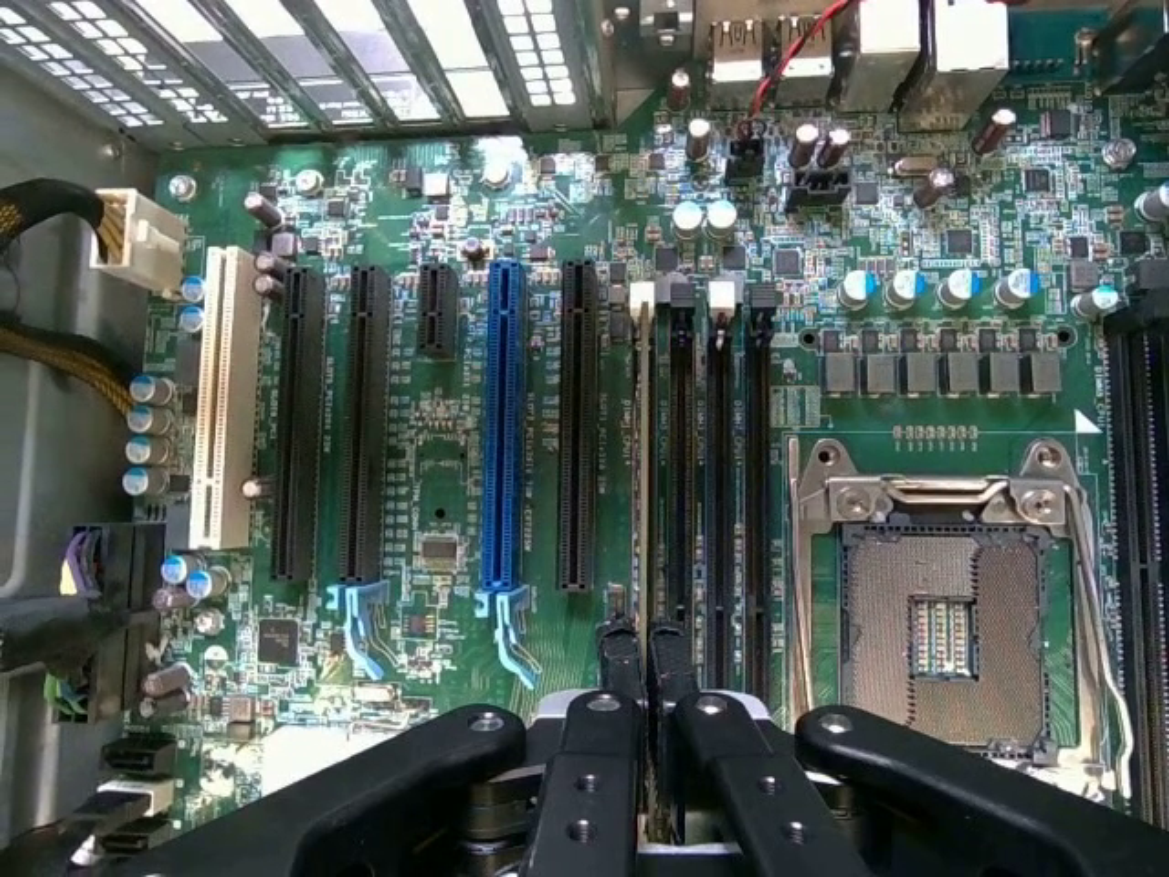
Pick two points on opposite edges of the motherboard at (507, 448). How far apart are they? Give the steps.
True size ≈ 27.1 cm
Endpoints: (131, 457), (1112, 434)
Apparent size = √((1112 - 131)² + (457 - 434)²) = 981 px
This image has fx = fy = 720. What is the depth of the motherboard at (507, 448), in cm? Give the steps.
Depth = focal length · true size / apparent size = 720 · 27.1 / 981 = 19.9 cm
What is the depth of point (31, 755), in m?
0.195
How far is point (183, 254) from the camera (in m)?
0.219
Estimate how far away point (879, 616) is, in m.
0.186
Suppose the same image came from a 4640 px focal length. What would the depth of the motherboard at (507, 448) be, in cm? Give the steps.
Depth = focal length · true size / apparent size = 4640 · 27.1 / 981 = 128.2 cm
